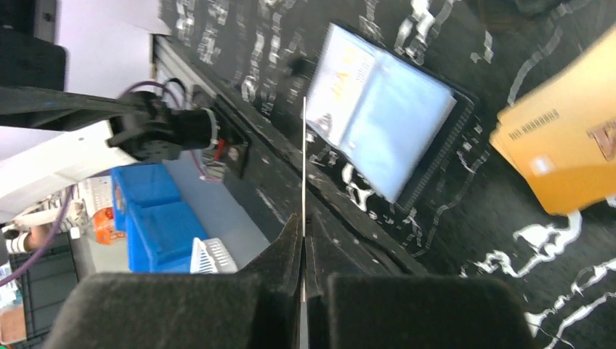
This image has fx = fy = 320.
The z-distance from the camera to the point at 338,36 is 27.7 cm.
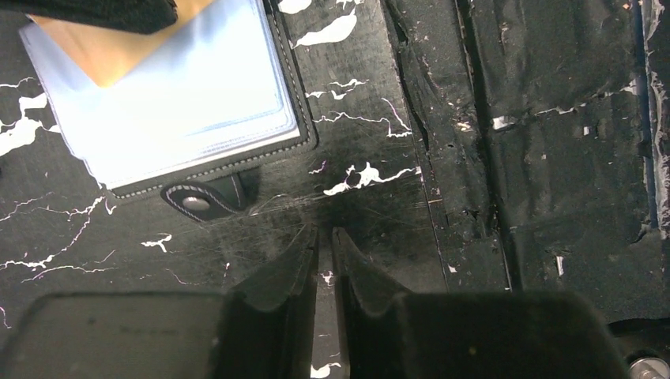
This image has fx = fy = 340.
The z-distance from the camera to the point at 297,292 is 7.9 cm.
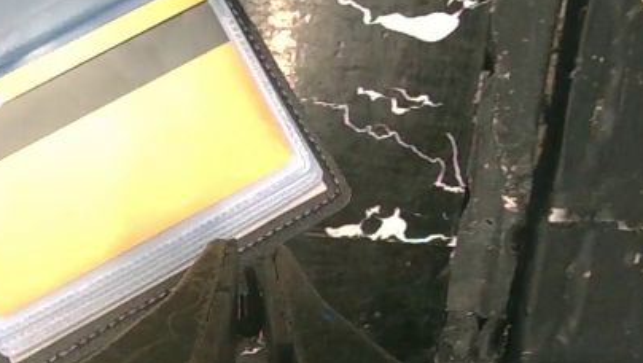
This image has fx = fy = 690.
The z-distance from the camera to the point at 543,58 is 23.6 cm.
